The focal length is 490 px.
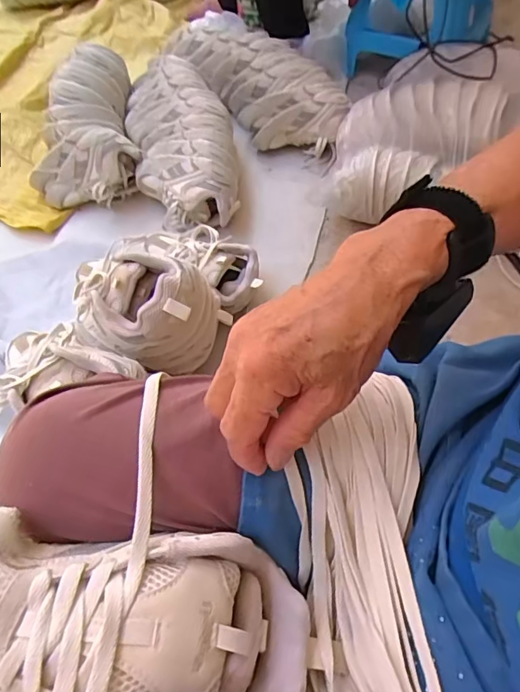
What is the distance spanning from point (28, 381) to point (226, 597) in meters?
0.359

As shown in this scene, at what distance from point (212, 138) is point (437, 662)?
0.929 m

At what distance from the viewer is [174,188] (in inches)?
37.37

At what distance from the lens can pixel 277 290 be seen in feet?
2.951

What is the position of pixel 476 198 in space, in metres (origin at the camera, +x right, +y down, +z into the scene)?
(0.114, -0.078, 0.260)

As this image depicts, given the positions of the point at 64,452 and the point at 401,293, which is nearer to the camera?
the point at 401,293

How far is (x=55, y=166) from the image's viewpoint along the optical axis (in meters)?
1.039

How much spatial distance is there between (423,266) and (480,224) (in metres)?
0.045

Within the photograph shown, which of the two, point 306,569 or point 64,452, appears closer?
point 64,452

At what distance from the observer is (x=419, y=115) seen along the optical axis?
0.949 metres

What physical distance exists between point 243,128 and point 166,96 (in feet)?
0.621

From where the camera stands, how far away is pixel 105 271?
595 mm

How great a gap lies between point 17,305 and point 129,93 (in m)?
0.616

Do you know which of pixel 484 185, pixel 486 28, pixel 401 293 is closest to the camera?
pixel 401 293

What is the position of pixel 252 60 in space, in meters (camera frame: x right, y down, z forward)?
(-0.018, -0.653, 1.129)

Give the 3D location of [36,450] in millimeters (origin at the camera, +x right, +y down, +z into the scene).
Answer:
(-128, 60, 283)

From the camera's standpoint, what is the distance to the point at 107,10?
158.4 centimetres

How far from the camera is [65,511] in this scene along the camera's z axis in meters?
0.271

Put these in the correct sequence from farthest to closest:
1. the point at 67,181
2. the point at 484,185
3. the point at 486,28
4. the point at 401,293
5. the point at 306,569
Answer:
the point at 486,28, the point at 67,181, the point at 306,569, the point at 484,185, the point at 401,293

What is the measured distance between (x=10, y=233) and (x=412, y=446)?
1.013 metres

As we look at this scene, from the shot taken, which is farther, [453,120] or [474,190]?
[453,120]

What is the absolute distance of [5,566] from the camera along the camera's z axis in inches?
9.35

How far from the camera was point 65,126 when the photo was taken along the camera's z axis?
3.459 ft
